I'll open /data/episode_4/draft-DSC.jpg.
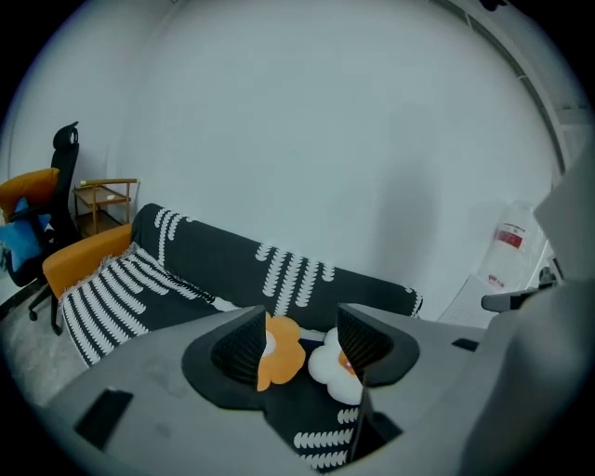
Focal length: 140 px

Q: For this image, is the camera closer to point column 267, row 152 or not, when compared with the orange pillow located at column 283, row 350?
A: nope
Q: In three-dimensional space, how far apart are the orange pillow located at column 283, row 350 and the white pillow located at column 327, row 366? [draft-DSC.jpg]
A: 15.0 centimeters
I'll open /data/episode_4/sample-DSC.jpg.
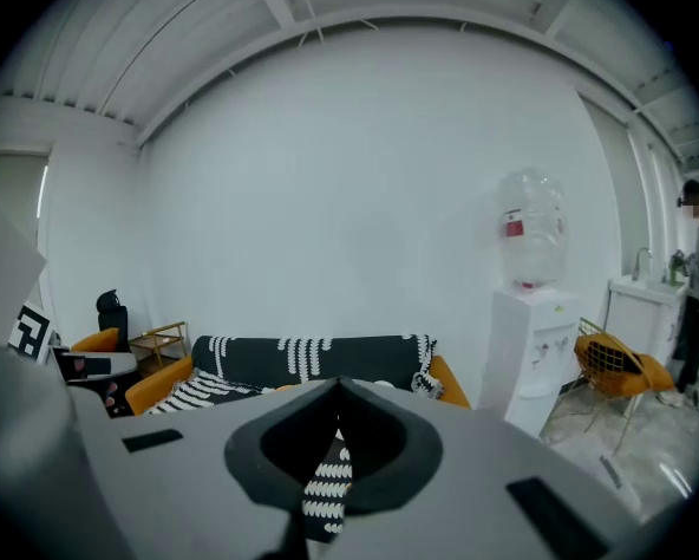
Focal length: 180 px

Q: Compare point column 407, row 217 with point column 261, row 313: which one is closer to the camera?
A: point column 407, row 217
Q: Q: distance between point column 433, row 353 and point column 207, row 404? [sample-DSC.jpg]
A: 123.7 centimeters
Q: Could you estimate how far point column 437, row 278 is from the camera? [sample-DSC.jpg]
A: 75.9 centimeters
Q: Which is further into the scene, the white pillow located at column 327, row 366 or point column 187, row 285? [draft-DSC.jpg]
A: point column 187, row 285
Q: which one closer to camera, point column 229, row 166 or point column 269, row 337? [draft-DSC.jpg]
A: point column 269, row 337
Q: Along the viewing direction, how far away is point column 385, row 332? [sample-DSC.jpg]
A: 82.6 centimeters
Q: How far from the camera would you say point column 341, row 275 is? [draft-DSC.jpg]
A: 50.6 centimeters
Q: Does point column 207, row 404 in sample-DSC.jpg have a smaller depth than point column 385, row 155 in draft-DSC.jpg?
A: nope
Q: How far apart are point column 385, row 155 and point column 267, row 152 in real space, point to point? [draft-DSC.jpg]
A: 40.7 centimeters
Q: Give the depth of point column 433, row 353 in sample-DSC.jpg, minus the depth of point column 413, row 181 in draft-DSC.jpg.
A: 39.0 centimeters
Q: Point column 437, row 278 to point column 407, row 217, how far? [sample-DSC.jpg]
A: 29.8 centimeters
